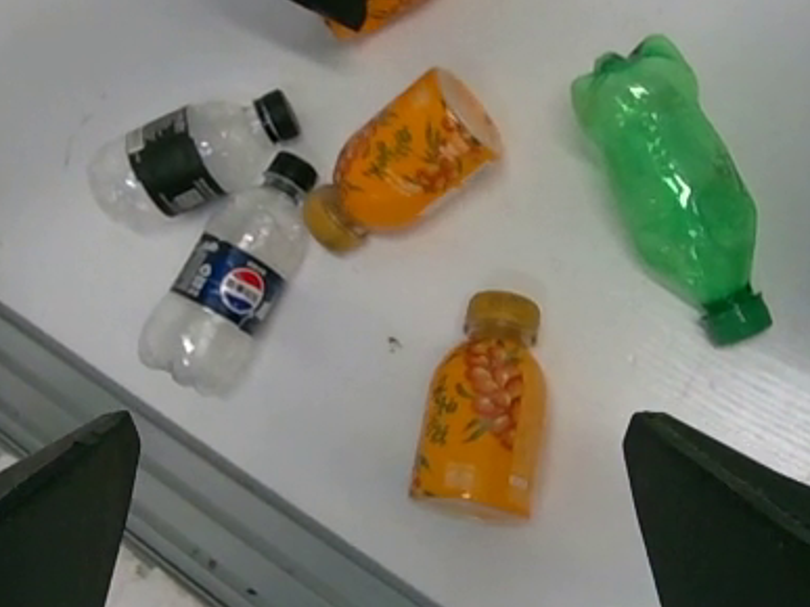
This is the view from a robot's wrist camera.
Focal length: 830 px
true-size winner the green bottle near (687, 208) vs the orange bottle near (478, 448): green bottle
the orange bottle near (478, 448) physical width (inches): 2.3
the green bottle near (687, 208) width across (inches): 2.3
